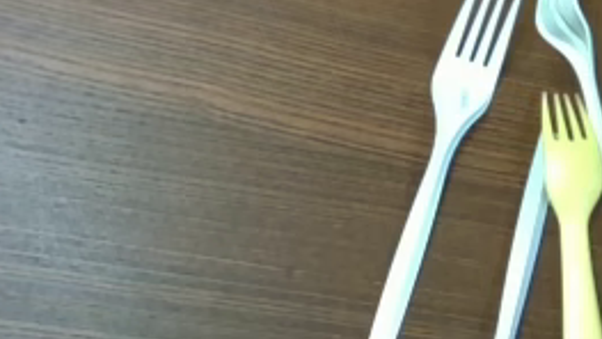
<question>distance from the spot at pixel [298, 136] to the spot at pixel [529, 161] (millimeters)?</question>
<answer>approximately 98 mm</answer>
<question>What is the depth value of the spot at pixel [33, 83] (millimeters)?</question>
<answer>approximately 328 mm</answer>
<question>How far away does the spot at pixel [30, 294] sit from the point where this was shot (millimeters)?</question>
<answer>approximately 309 mm</answer>
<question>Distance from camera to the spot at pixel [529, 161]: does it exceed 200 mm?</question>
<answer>yes</answer>
